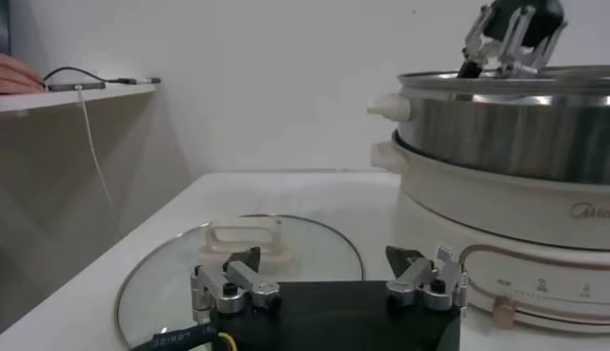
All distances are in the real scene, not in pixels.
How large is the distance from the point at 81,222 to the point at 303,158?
25.74 inches

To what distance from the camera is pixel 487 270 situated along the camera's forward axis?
0.282 m

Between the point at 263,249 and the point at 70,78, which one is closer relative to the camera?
the point at 263,249

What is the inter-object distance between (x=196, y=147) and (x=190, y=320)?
0.501m

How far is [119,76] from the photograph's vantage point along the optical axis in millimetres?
704

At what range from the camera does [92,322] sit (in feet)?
1.031

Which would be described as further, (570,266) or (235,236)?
(235,236)

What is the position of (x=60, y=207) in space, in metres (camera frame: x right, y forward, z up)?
(-0.677, 0.848, -0.079)

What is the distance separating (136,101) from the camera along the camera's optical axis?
2.355 ft

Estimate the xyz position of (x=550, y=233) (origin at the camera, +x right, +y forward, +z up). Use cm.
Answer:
(19.6, 25.0, -4.4)

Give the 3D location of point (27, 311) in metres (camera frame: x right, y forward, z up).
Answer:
(-0.917, 1.013, -0.433)

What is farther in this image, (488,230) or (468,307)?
(468,307)

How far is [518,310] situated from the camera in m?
0.274

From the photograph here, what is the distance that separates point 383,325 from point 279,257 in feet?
0.761

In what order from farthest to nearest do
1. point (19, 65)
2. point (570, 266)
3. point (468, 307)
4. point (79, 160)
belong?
1. point (79, 160)
2. point (19, 65)
3. point (468, 307)
4. point (570, 266)

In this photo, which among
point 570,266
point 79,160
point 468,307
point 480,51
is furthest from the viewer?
point 79,160

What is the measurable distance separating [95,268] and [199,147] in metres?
0.387

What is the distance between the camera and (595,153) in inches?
8.49

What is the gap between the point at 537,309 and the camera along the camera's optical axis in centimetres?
26.6

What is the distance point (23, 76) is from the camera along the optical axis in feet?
1.476

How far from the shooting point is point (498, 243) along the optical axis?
0.895 ft

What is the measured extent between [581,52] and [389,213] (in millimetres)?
476

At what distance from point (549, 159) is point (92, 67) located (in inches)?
33.57
